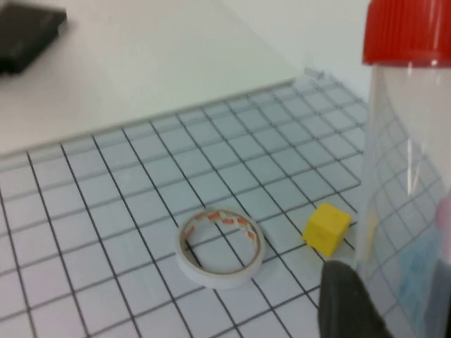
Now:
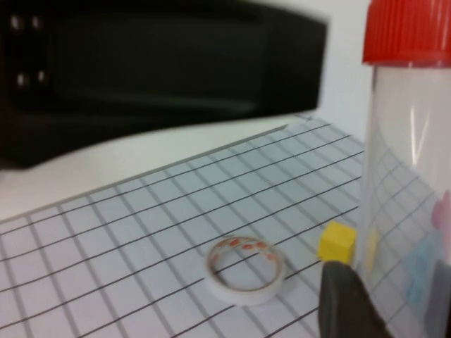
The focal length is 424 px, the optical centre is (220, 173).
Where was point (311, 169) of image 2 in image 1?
[314, 137]
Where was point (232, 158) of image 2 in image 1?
[228, 116]
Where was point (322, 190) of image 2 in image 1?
[321, 163]
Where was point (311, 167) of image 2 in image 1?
[313, 134]
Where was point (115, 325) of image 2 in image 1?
[71, 299]
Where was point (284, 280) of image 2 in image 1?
[262, 264]
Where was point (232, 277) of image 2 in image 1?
[207, 255]
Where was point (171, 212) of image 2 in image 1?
[152, 173]
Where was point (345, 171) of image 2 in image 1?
[350, 143]
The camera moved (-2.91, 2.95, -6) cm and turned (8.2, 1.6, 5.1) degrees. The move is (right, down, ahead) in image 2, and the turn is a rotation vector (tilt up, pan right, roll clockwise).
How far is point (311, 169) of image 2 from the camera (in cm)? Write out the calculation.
Same point in image 1: (314, 137)
Lens distortion: small
With the camera's turn undone = (314, 137) rotated by (-8.2, -1.6, -5.1) degrees = (301, 190)
Parallax in y = 190 - 169 = 21 px
Pixels from centre = 190 - 173 = 17 px
Depth = (focal length × move down - pixels from centre × move ahead) / parallax = (424 × 2.95 - 17 × (-6)) / 21 = (1250.8 - (-102)) / 21 = 1352.8 / 21 = 64.4 cm
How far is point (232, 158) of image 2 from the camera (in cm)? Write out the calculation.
Same point in image 1: (228, 116)
Lens distortion: small
With the camera's turn undone = (228, 116) rotated by (-8.2, -1.6, -5.1) degrees = (214, 177)
Parallax in y = 177 - 158 = 19 px
Pixels from centre = 177 - 173 = 4 px
Depth = (focal length × move down - pixels from centre × move ahead) / parallax = (424 × 2.95 - 4 × (-6)) / 19 = (1250.8 - (-24)) / 19 = 1274.8 / 19 = 67.1 cm
